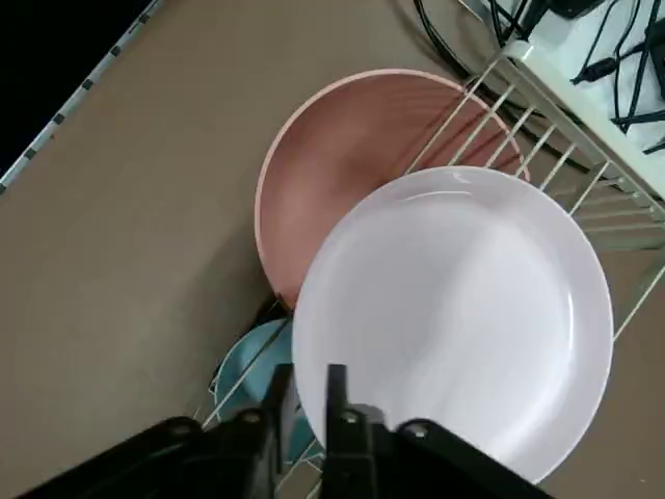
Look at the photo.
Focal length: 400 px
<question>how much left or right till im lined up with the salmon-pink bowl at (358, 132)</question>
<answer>In the left-right direction, the salmon-pink bowl at (358, 132) is displaced from the claw by 1.0 in to the right.</answer>
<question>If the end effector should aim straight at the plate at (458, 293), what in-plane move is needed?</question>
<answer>Relative to where the gripper currently aims, the plate at (458, 293) lies 2.4 in to the right and 1.2 in up.</answer>
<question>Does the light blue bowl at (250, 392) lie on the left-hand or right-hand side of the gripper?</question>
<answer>Relative to the end effector, the light blue bowl at (250, 392) falls on the left.</answer>
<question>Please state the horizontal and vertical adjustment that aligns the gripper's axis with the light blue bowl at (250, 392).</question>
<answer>Aligning the claw with the light blue bowl at (250, 392) in the tool frame takes 2.4 in to the left and 3.1 in down.</answer>
